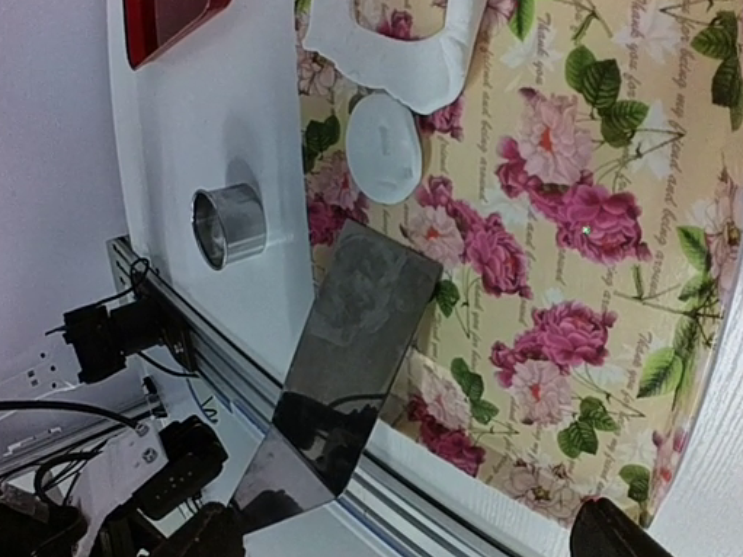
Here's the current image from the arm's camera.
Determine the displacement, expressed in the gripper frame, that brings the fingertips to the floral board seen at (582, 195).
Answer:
Right: 5.8 centimeters, up: 3.8 centimeters, forward: 10.2 centimeters
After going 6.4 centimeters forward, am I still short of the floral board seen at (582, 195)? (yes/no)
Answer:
Yes
